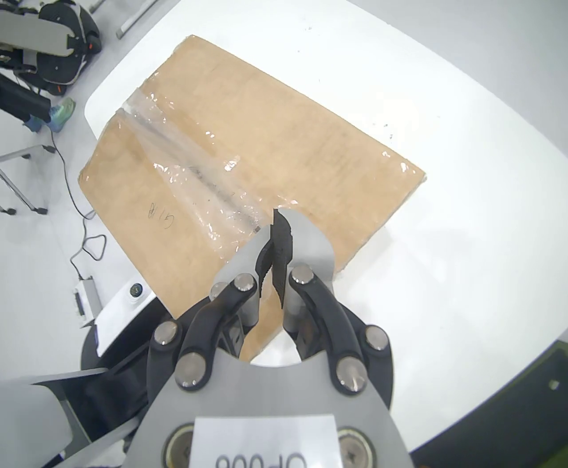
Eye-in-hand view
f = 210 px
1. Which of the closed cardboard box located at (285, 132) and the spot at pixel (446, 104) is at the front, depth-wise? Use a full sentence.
Of the closed cardboard box located at (285, 132) and the spot at pixel (446, 104), nearest the camera position is the closed cardboard box located at (285, 132).
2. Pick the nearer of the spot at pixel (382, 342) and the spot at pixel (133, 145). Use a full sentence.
Between the spot at pixel (133, 145) and the spot at pixel (382, 342), the nearer to the camera turns out to be the spot at pixel (382, 342).
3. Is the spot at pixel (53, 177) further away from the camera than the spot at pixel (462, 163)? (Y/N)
Y
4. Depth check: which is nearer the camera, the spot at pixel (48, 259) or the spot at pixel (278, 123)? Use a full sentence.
In the comparison between the spot at pixel (48, 259) and the spot at pixel (278, 123), the closer to the camera is the spot at pixel (278, 123).
